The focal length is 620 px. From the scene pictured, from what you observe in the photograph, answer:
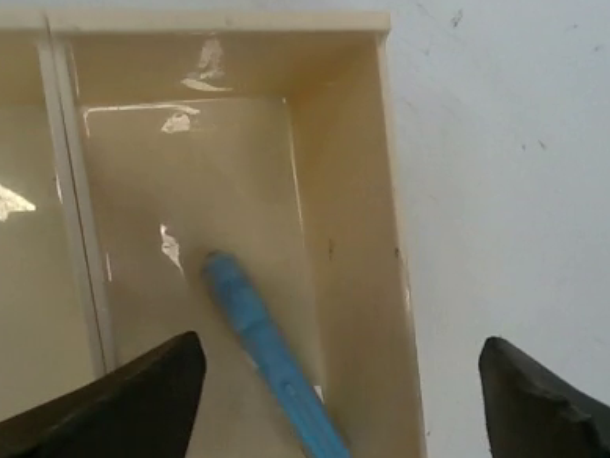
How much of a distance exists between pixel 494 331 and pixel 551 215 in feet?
0.185

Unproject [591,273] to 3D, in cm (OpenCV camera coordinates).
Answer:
(13.0, 2.0, 26.6)

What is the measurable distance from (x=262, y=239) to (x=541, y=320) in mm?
131

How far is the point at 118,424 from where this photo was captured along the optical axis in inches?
4.02

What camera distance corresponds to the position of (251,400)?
211mm

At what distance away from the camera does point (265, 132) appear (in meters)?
0.211

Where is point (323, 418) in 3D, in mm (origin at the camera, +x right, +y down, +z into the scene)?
(7, 66, 212)

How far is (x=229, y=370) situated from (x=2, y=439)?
4.92 inches

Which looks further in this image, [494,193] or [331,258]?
[494,193]

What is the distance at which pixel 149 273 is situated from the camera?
7.88 inches

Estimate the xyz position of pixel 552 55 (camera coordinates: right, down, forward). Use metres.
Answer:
(0.104, -0.073, 0.256)

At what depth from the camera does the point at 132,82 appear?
171 mm

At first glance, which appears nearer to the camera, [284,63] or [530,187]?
[284,63]

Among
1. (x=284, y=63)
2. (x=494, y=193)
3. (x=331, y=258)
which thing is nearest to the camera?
(x=284, y=63)

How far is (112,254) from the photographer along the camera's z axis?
196mm

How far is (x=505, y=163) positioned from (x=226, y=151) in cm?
11.5

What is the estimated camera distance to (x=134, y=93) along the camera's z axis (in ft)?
0.606

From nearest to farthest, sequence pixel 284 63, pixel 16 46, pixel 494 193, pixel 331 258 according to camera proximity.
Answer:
pixel 16 46 → pixel 284 63 → pixel 331 258 → pixel 494 193

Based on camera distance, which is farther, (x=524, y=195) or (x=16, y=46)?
(x=524, y=195)

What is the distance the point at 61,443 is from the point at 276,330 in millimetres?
128

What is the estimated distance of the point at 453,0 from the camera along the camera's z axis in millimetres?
239

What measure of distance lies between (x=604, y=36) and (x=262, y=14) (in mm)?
194

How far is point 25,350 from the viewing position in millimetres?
188
